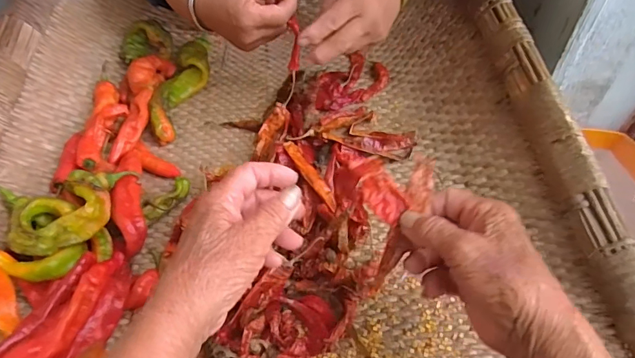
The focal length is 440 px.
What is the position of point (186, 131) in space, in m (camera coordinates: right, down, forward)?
(-0.162, -0.059, 0.542)

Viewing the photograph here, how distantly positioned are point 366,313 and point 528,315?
0.18 m

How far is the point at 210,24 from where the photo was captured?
471 millimetres

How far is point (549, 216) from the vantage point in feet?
1.32

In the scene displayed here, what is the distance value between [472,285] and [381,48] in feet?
1.44

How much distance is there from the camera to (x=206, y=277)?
25.4cm

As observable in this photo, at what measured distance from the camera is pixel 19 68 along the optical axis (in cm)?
48.3

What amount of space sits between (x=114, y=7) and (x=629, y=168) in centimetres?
74.8

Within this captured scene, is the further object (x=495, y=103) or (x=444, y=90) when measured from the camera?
(x=444, y=90)

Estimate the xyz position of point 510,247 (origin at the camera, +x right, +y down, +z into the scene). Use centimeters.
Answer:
(11.4, 4.0, 26.3)

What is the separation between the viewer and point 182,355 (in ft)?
0.82

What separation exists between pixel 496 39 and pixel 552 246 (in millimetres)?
229

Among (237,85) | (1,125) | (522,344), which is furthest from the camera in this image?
(237,85)

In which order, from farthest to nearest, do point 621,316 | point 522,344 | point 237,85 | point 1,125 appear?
point 237,85, point 1,125, point 621,316, point 522,344

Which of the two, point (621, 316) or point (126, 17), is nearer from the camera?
point (621, 316)

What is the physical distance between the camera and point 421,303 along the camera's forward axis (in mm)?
397

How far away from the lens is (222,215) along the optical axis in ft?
0.93

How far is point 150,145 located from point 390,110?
11.73 inches

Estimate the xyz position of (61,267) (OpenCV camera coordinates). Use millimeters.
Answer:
(-222, 77, 379)

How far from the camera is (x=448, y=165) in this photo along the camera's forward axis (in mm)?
486

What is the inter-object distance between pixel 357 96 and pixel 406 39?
116mm

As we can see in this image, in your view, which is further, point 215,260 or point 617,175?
point 617,175

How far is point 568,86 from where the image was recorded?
0.73 m
